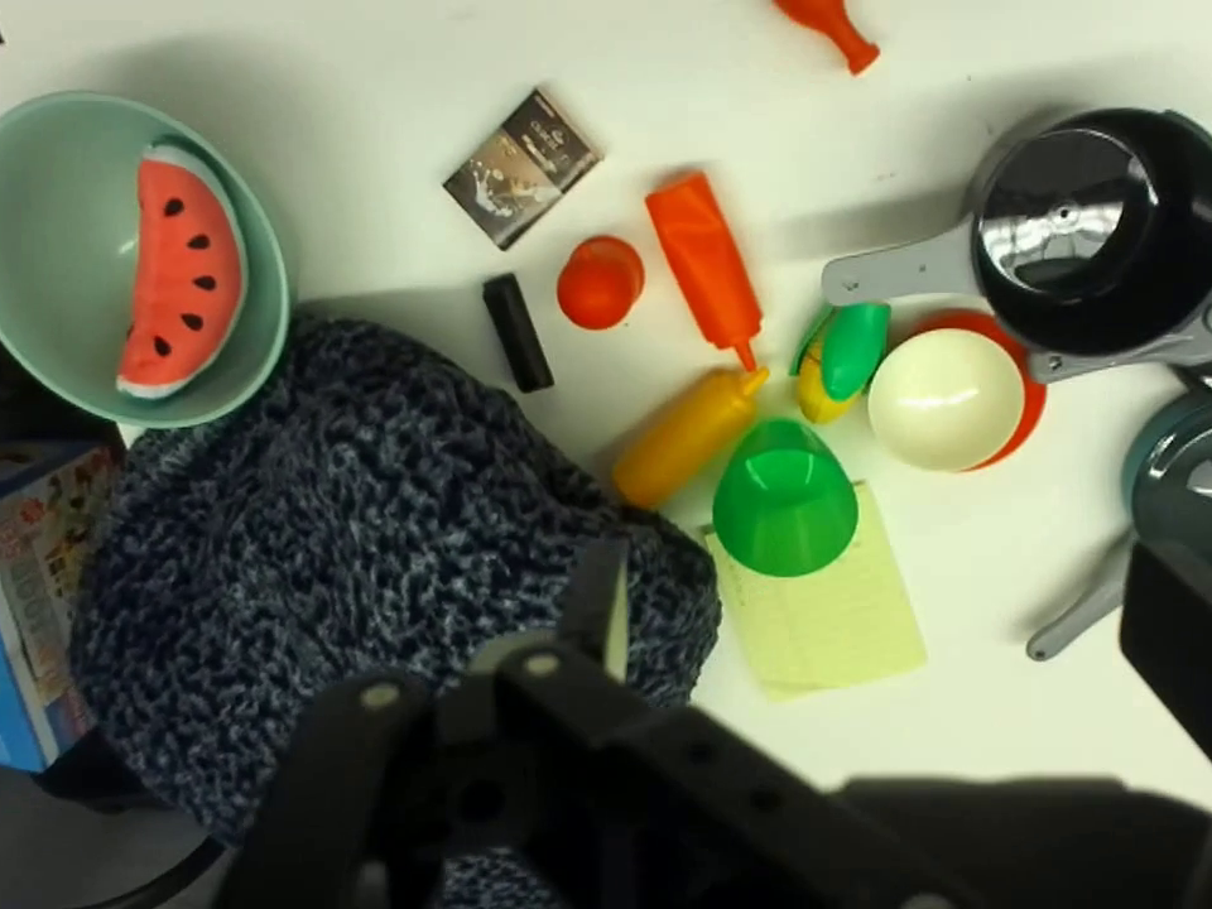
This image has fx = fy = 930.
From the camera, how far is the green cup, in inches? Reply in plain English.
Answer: The camera is 21.1 inches from the green cup.
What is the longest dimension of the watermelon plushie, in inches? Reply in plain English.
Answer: Maybe 4.5 inches.
